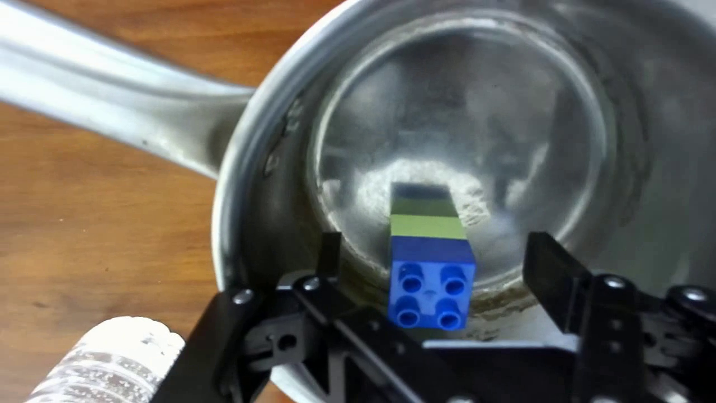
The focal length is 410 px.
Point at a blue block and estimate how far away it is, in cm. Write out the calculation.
Pixel: (433, 267)
Opposite edges: (429, 326), (434, 238)
Apparent size = sqrt((434 - 429)^2 + (326 - 238)^2) = 88 px
Real size: about 3.3 cm
Distance = focal length * real size / apparent size = 410 * 3.3 / 88 = 15.4 cm
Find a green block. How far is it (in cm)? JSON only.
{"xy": [409, 225], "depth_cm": 17.1}
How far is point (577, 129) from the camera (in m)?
0.167
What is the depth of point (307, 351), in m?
0.119
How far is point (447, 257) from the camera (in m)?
0.148
